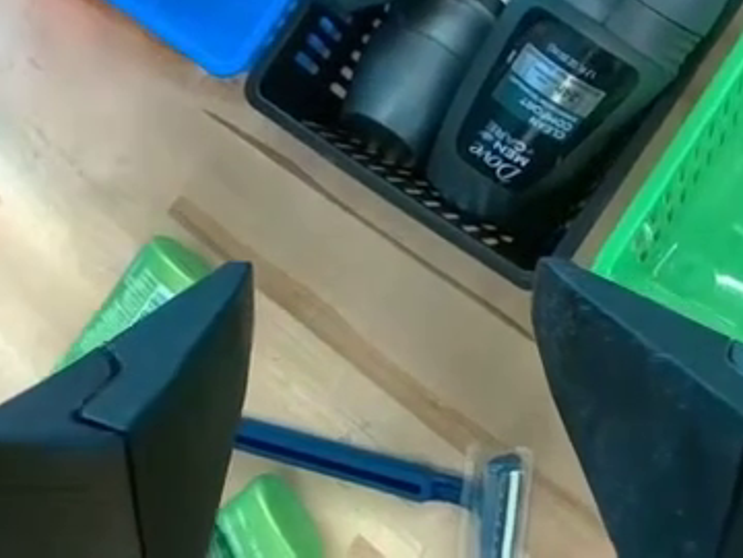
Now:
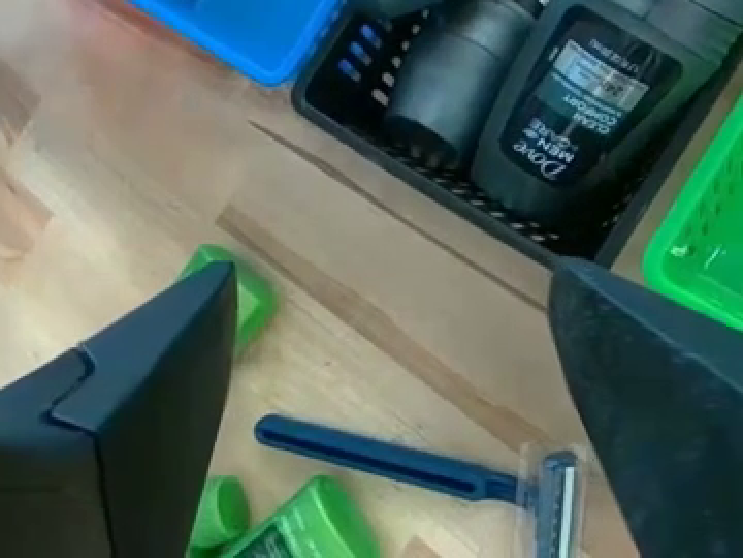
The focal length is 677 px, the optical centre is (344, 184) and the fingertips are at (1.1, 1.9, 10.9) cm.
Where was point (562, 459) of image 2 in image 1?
[507, 463]
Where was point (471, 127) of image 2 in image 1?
[428, 126]
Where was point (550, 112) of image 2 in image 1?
[506, 115]
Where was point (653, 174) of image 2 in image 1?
[607, 181]
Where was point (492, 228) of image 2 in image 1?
[444, 230]
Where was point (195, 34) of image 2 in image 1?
[148, 19]
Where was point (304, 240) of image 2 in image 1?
[257, 235]
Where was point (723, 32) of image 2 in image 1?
[680, 40]
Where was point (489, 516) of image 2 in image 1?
[434, 517]
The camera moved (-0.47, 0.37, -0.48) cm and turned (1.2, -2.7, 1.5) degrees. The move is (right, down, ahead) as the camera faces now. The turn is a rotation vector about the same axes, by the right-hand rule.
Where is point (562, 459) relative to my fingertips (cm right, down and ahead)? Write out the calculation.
In image 1: (507, 463)
Lens distortion: small
With the camera's turn undone = (507, 463) rotated by (-1.2, 2.7, -1.5) degrees = (550, 479)
Parallax in y = 479 - 459 = 20 px
Pixels from centre = 479 - 184 = 295 px
Depth = (focal length * move down - pixels from centre * move ahead) / parallax = (677 * 0.37 - 295 * (-0.48)) / 20 = (250.49 - (-141.6)) / 20 = 392.09 / 20 = 19.6 cm
Right of the camera = (x - centre x) * depth / focal length = (562 - 344) * 19.6 / 677 = 6.3 cm
Down from the camera = (y - centre y) * depth / focal length = (459 - 184) * 19.6 / 677 = 8.0 cm
From the fingertips = (right, down, depth) - fingertips = (6.3, 8.0, 19.6) - (1.1, 1.9, 10.9) = (5.2, 6.1, 8.7) cm
Between the fingers? no
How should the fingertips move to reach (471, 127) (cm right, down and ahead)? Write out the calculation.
In image 1: (428, 126)
Lens distortion: small
With the camera's turn undone = (428, 126) rotated by (-1.2, 2.7, -1.5) degrees = (459, 137)
Parallax in x = 459 - 471 = -12 px
Pixels from centre = 459 - 344 = 115 px
Depth = (focal length * move right - pixels from centre * move ahead) / parallax = (677 * (-0.47) - 115 * (-0.48)) / (-12) = (-318.19 - (-55.2)) / (-12) = -262.99 / (-12) = 21.9 cm
Right of the camera = (x - centre x) * depth / focal length = (471 - 344) * 21.9 / 677 = 4.1 cm
Down from the camera = (y - centre y) * depth / focal length = (127 - 184) * 21.9 / 677 = -1.8 cm
From the fingertips = (right, down, depth) - fingertips = (4.1, -1.8, 21.9) - (1.1, 1.9, 10.9) = (3.0, -3.7, 11.0) cm
Between the fingers? no
